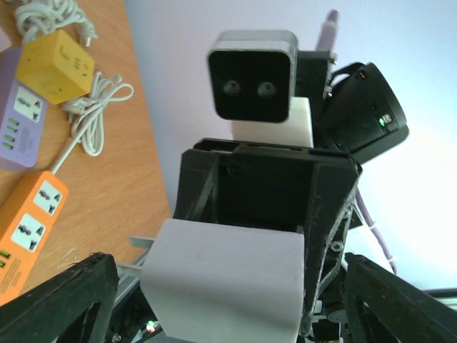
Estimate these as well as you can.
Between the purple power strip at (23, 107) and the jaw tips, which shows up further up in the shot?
The purple power strip at (23, 107) is further up in the shot.

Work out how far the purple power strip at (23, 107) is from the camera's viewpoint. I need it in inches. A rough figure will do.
The camera is 13 inches from the purple power strip at (23, 107).

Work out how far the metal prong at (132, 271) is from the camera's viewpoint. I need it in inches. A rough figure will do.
The camera is 4 inches from the metal prong at (132, 271).

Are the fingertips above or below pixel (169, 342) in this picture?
The fingertips appear above pixel (169, 342) in the picture.

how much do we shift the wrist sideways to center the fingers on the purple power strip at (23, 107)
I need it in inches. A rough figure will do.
Roughly 10 inches to the left.

